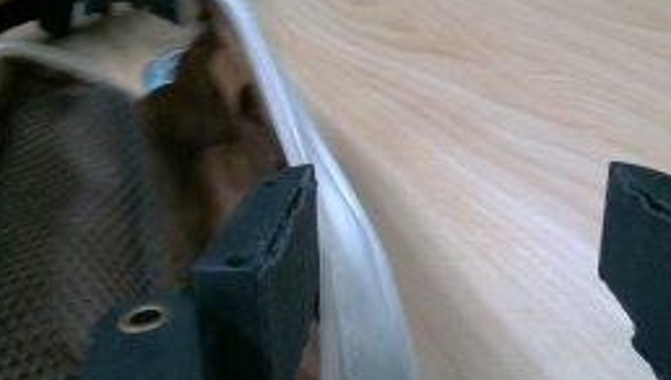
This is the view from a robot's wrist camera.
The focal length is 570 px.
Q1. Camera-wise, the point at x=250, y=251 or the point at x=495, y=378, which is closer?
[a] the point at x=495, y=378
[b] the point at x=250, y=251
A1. b

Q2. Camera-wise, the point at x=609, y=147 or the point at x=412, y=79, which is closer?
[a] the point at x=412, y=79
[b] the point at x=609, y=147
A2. b

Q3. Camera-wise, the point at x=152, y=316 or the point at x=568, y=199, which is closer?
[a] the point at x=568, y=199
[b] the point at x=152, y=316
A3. b

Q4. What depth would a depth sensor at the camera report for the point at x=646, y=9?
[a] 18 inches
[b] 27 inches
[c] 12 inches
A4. c

